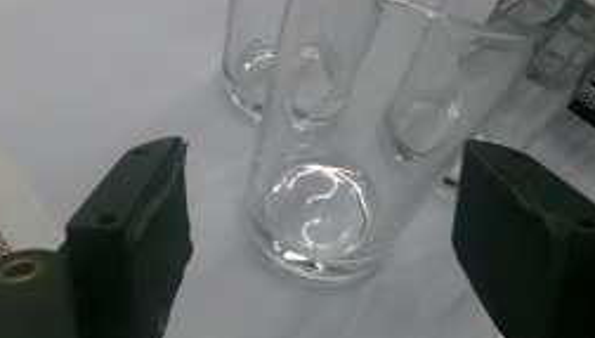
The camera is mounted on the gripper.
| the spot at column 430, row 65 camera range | 10.6 cm |
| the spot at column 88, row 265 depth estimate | 7.3 cm |
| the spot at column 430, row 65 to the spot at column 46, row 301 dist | 8.2 cm |
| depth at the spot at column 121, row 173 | 8.9 cm |
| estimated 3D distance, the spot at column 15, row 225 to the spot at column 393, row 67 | 13.3 cm |
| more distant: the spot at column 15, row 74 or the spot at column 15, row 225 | the spot at column 15, row 74 |
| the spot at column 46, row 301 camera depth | 6.4 cm |
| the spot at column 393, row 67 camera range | 10.9 cm |
